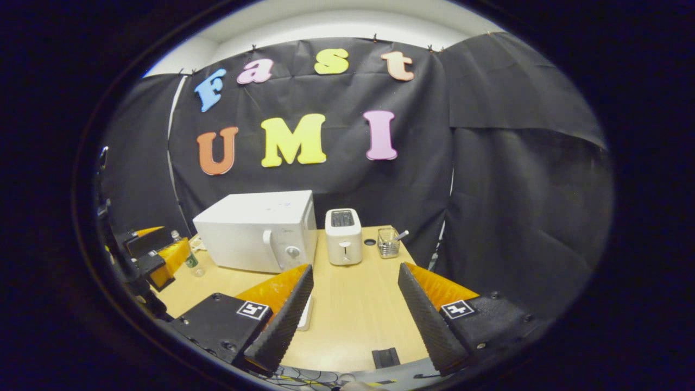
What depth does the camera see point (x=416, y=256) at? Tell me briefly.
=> Estimated at 118.9 centimeters.
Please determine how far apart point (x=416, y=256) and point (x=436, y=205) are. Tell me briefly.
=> The distance is about 47.7 centimeters.
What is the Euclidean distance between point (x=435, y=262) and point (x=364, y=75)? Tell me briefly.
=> They're about 163.1 centimeters apart.
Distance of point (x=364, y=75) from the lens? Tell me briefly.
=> 74.9 centimeters from the camera.
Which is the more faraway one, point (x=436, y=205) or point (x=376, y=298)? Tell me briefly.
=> I'd go with point (x=436, y=205).
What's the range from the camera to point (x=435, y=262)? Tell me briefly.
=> 125.6 centimeters.
